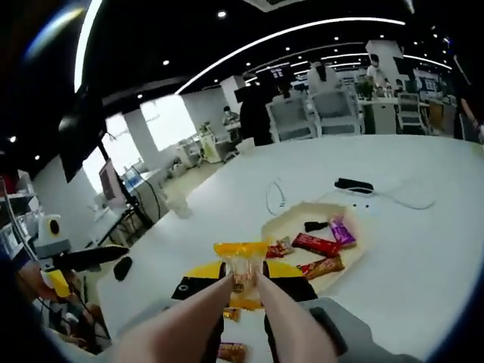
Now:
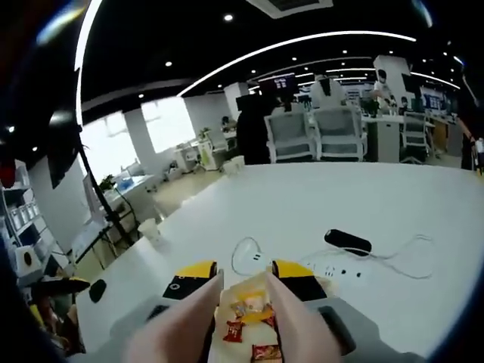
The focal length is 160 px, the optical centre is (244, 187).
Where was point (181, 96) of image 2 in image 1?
[179, 93]
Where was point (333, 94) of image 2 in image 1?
[328, 79]
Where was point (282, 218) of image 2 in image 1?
[296, 177]
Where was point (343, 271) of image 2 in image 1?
[354, 205]
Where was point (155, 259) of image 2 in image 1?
[184, 227]
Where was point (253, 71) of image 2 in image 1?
[248, 64]
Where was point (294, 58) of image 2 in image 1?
[288, 48]
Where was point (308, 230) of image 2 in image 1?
[320, 182]
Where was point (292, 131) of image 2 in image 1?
[293, 116]
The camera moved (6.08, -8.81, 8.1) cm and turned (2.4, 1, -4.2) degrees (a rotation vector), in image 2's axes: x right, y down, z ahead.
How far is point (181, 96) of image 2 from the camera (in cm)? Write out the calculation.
Match in image 1: (179, 93)
Lens distortion: too large to triangulate
Depth ≈ 464.2 cm
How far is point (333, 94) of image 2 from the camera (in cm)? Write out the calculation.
Match in image 1: (328, 79)
Lens distortion: too large to triangulate
Depth ≈ 134.2 cm
